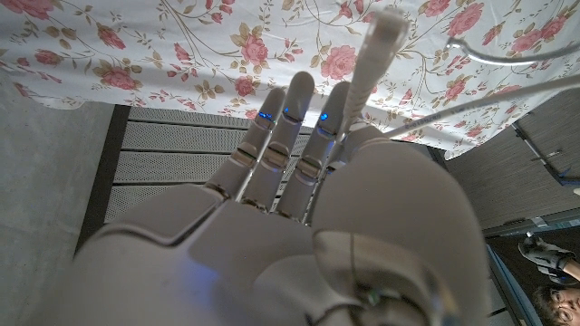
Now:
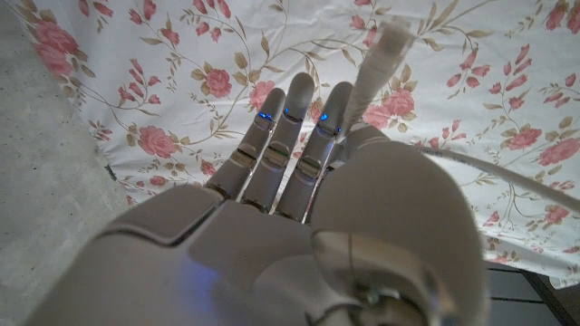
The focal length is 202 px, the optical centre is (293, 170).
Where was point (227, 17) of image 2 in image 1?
out of view
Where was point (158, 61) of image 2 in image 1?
out of view
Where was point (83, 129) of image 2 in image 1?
out of view
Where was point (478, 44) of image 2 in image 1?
out of view
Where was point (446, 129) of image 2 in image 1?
out of view
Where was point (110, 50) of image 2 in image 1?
out of view
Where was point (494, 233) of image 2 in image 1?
[408, 112]
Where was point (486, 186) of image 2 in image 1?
[403, 61]
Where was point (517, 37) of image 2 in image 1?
out of view
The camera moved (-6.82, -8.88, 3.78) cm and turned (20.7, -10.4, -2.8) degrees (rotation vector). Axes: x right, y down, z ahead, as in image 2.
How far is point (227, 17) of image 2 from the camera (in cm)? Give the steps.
In image 1: out of view, so can't triangulate
Depth ≈ 30.6 cm
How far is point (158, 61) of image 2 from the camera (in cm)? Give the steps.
In image 1: out of view, so can't triangulate
Depth ≈ 35.1 cm
